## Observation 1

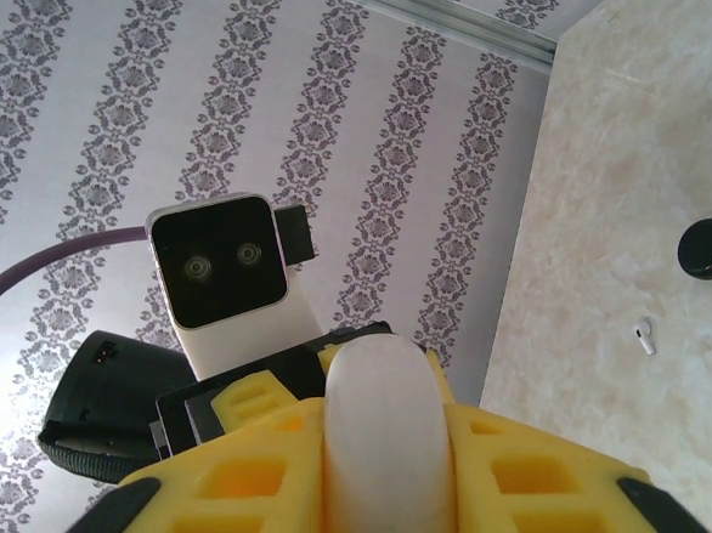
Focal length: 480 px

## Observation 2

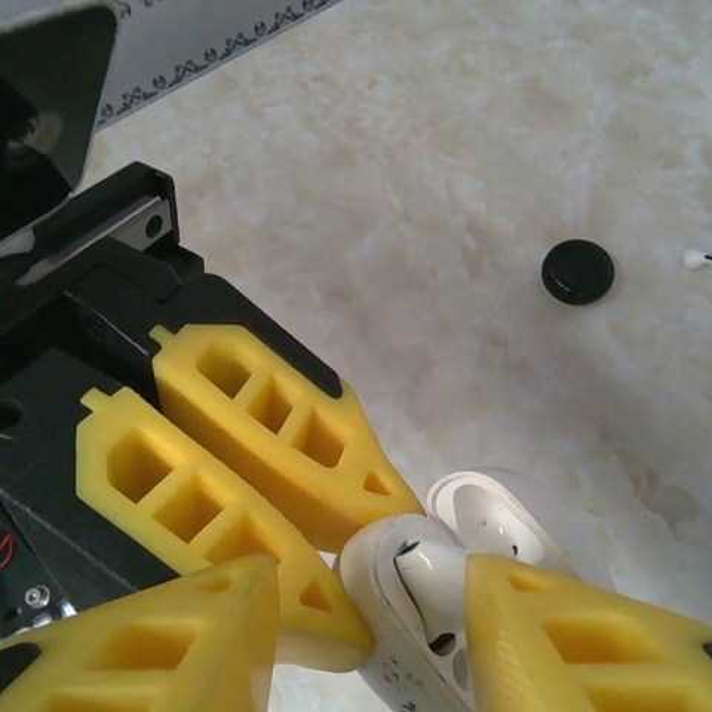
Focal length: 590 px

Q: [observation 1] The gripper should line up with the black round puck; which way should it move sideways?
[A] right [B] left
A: A
